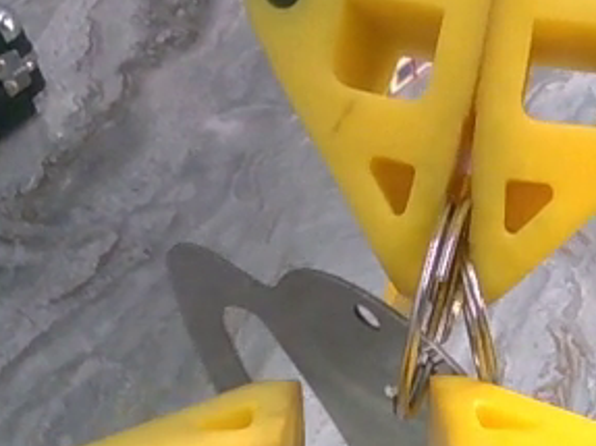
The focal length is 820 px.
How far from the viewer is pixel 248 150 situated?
15.22 inches

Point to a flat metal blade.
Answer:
(287, 332)

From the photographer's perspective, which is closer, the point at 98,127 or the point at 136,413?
the point at 136,413

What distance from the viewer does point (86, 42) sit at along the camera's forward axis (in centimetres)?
46.6

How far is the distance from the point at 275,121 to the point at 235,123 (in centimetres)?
2.0

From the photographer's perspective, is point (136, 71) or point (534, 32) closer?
point (534, 32)

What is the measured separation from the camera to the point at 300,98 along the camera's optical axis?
87 mm

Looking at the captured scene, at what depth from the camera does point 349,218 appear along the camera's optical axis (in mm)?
349

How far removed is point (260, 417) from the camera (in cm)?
8.3

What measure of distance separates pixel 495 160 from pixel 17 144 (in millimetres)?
370

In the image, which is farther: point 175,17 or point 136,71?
point 175,17

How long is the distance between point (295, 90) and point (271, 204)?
0.275 metres

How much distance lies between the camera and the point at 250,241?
1.147ft

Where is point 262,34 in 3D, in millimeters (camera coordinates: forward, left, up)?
(86, 4, 20)

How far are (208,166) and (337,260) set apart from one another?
8.5 centimetres

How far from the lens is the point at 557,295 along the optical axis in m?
0.308

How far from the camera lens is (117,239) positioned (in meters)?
0.361

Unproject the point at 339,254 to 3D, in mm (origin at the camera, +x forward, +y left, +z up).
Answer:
(338, -17, -12)
